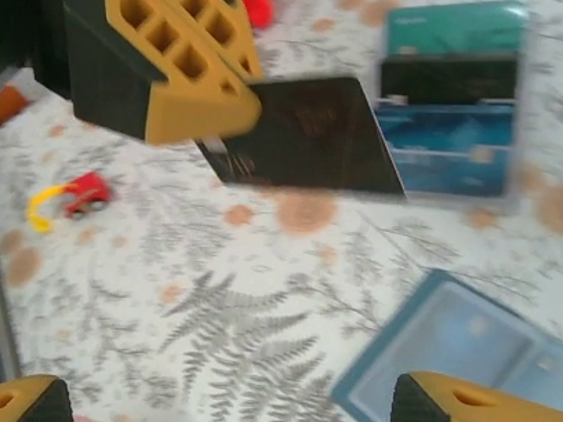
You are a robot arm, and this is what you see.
Query: At what distance from the camera does the card at pixel x=318, y=138 appear?
Result: 187 mm from the camera.
Query: What's the camera depth reading for the surface at x=55, y=309?
Result: Depth: 436 mm.
Query: What distance separates the surface at x=428, y=254 from the camera?
Result: Estimated at 363 mm.
Query: Find the distance between the surface at x=265, y=270 and the camera.
Result: It's 395 mm away.
Query: How far away does the block at pixel x=453, y=95 sit from the point where this was shot?
Result: I'd say 371 mm.
